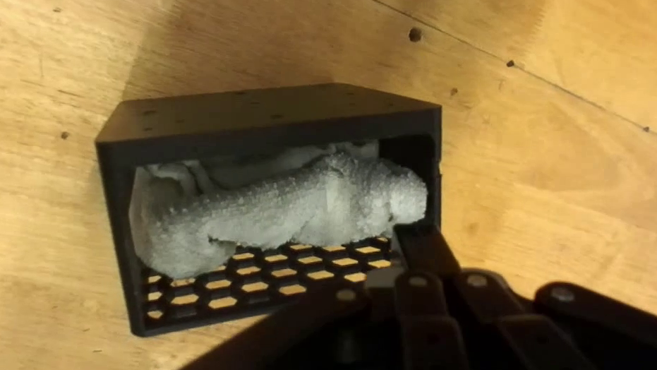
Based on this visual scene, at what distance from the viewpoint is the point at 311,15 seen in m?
0.320

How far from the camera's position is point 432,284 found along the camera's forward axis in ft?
0.412

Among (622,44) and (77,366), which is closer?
(77,366)

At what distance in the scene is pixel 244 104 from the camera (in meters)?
0.252

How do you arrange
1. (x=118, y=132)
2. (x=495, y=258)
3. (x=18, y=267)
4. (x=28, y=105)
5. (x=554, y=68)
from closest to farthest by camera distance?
(x=118, y=132), (x=28, y=105), (x=18, y=267), (x=554, y=68), (x=495, y=258)

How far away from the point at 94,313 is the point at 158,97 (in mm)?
144

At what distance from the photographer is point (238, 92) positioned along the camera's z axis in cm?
31.1

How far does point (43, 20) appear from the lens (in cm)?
27.8

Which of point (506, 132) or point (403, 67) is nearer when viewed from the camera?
point (403, 67)

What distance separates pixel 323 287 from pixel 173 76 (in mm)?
222

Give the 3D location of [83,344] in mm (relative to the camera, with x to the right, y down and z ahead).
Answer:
(-157, 103, 330)

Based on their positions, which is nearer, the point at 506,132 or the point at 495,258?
the point at 506,132

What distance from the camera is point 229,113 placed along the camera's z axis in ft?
0.748

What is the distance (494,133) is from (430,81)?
67 mm

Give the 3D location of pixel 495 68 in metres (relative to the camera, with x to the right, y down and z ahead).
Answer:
(0.118, -0.082, 0.368)

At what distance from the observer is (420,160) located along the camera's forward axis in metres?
0.226

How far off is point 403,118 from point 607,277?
1.127ft

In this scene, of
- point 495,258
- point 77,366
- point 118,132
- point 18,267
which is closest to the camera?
point 118,132

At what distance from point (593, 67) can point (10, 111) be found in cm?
39.4

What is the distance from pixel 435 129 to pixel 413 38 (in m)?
0.151

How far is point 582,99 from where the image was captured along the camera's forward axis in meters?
0.397

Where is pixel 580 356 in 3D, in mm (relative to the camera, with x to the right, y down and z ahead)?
(45, 31, 92)

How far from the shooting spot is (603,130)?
411mm
